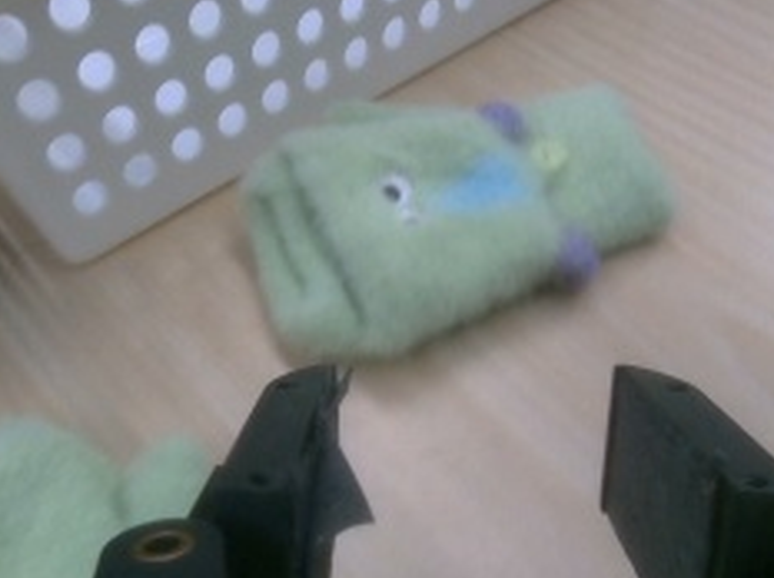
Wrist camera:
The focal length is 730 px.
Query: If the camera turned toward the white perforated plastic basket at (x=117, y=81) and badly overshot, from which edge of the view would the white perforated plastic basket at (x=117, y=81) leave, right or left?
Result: Right
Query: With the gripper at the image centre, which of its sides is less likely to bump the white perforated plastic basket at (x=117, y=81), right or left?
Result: Right
